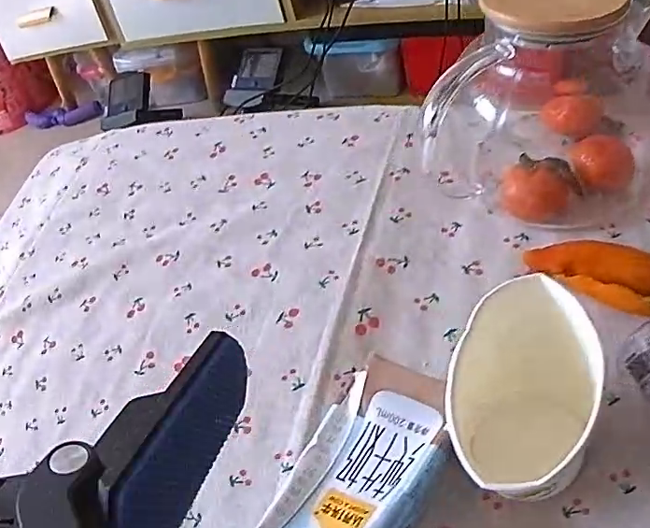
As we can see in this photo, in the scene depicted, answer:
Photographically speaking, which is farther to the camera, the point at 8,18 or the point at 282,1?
the point at 8,18

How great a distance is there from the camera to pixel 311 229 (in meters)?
0.370

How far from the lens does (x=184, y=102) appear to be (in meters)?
1.131

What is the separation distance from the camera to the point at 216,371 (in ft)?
0.345

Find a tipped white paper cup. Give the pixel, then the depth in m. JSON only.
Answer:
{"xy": [526, 394], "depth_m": 0.184}

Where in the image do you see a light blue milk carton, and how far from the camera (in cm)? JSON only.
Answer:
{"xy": [343, 506], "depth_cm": 22.5}

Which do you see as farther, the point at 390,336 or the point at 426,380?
the point at 390,336

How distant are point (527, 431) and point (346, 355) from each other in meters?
0.138

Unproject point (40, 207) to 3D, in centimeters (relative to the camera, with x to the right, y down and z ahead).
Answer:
(-27.0, -4.2, 49.2)

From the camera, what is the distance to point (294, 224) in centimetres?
37.7

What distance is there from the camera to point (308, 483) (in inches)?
9.37

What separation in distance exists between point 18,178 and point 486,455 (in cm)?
133.7

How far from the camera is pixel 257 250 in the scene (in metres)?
0.371

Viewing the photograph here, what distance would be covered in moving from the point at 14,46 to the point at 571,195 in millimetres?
1277

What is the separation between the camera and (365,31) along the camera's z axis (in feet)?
2.955

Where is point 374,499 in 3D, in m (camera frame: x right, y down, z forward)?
(0.015, 0.096, 0.220)

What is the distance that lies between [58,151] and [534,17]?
0.493 meters

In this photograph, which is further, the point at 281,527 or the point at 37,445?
the point at 37,445

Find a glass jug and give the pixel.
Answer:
[541, 116]

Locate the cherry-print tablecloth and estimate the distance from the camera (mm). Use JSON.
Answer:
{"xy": [176, 235], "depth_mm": 402}

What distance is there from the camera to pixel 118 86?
106.5 cm
